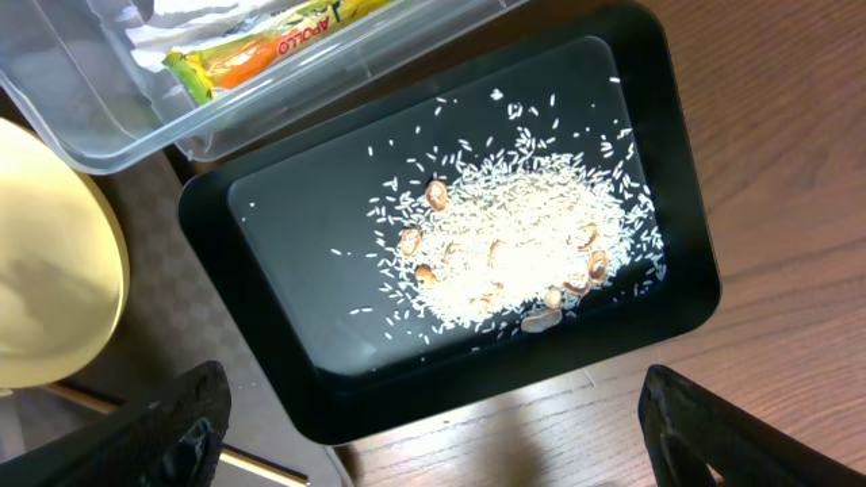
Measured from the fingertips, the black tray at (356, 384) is two hundred thirty-six millimetres away.
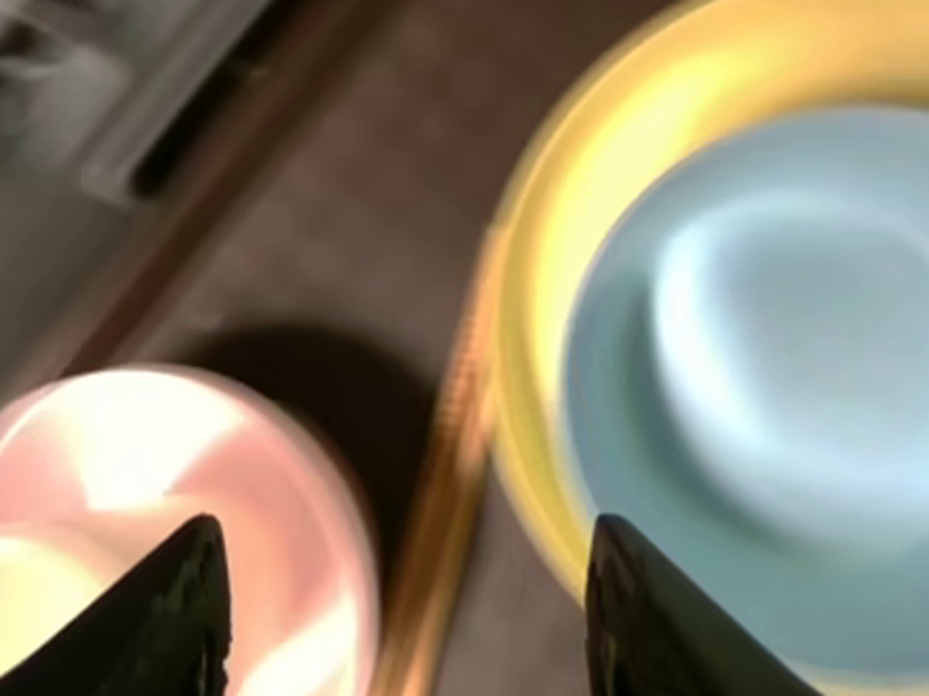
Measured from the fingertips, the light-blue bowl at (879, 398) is one hundred seventy-one millimetres away.
